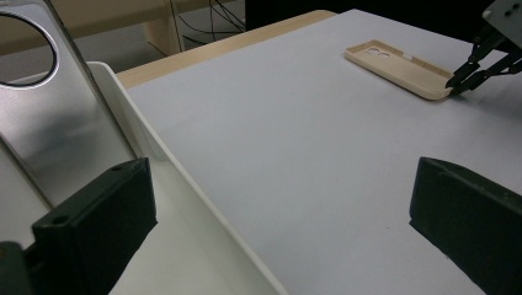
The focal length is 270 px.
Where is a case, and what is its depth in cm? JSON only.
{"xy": [400, 68], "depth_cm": 41.8}
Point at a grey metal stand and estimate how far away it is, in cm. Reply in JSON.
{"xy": [56, 123], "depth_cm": 22.0}
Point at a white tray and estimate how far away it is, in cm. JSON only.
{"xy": [184, 178], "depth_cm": 14.7}
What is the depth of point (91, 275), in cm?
6.3
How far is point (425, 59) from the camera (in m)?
0.442
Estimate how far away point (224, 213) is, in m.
0.233
